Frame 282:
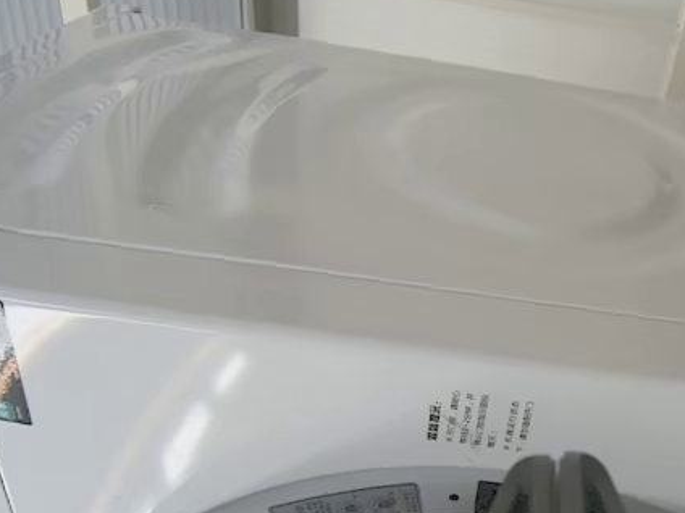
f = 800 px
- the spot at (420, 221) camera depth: 16 inches.
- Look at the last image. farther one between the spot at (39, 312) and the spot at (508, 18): The spot at (508, 18).
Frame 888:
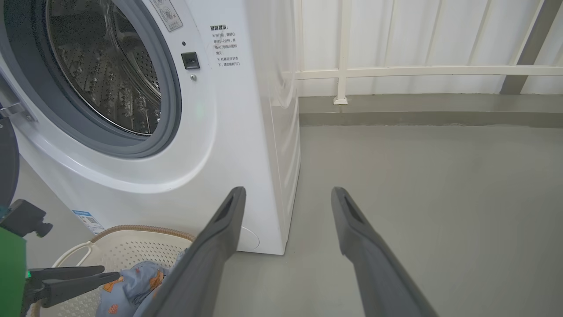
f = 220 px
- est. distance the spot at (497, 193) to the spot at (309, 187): 22 inches.
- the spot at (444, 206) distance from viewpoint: 23 inches.
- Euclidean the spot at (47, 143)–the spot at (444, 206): 38 inches.
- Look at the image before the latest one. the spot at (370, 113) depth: 21 inches.
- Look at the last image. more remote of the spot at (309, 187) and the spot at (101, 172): The spot at (309, 187).
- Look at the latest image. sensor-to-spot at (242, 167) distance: 14 inches.
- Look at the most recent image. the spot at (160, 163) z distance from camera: 17 inches.
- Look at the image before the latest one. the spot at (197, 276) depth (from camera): 14 inches.
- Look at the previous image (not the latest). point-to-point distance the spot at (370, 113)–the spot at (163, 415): 10 inches.
